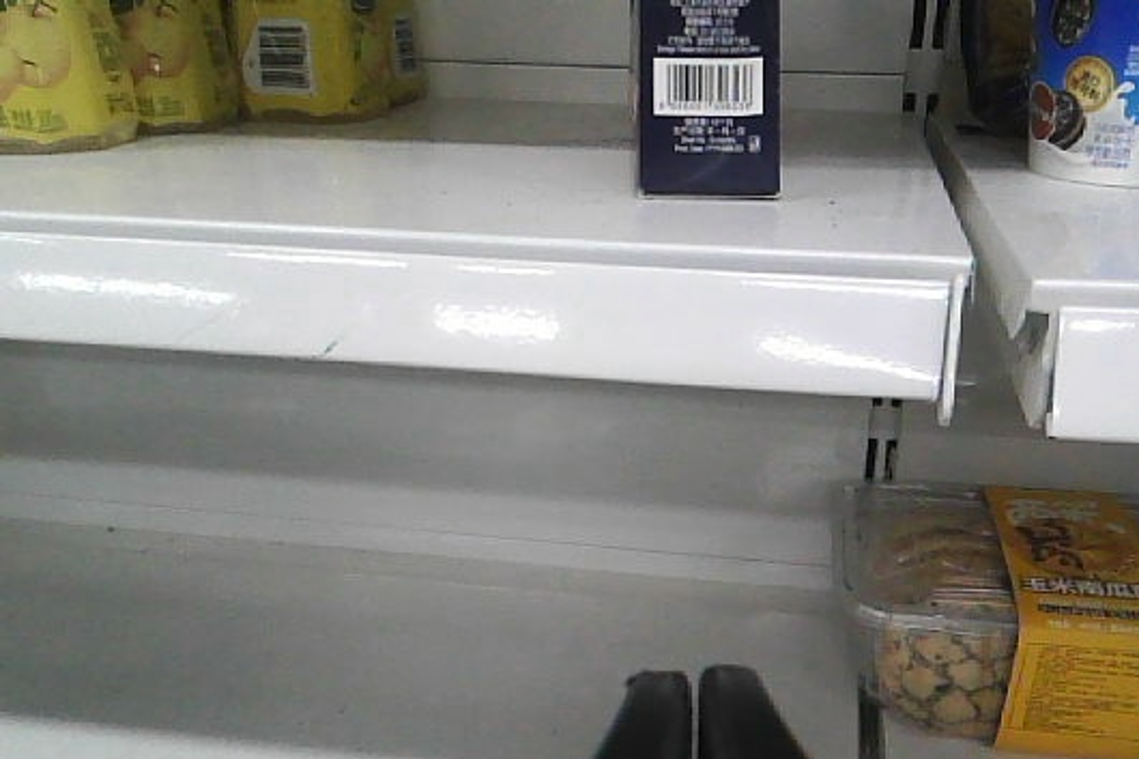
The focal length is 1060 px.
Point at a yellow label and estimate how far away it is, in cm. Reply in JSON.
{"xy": [1101, 633], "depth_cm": 49.1}
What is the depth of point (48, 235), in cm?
28.5
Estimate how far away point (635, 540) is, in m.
0.701
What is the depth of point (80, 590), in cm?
69.6
